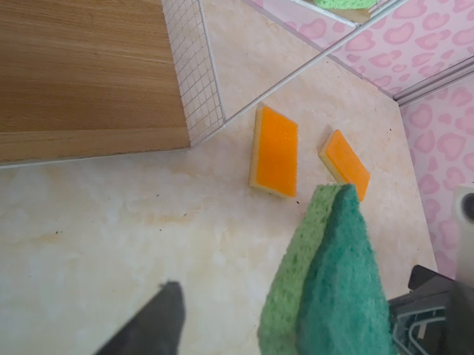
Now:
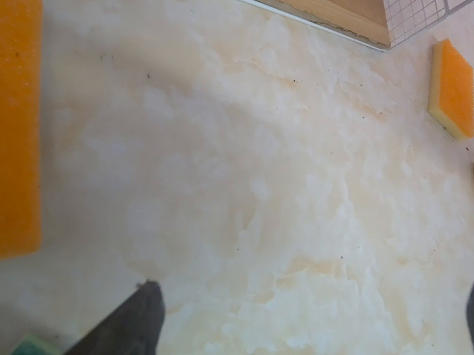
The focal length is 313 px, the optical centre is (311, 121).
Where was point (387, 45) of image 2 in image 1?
[186, 146]
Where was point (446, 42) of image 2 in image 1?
[266, 109]
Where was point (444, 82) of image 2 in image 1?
[263, 152]
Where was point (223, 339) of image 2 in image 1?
out of view
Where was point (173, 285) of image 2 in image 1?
out of view
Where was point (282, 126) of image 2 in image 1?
[37, 294]
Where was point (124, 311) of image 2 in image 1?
on the gripper
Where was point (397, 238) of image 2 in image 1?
[205, 339]
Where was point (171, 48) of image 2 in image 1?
out of view
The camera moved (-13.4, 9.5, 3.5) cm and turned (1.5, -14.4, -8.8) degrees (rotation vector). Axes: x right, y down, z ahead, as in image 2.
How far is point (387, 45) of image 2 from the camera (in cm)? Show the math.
Same point in image 1: (186, 146)
Lens distortion: small, but non-square pixels can throw off triangulation
Depth ≈ 34.0 cm
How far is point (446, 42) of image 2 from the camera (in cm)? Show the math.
Same point in image 1: (266, 109)
Lens distortion: small, but non-square pixels can throw off triangulation
Depth ≈ 42.8 cm
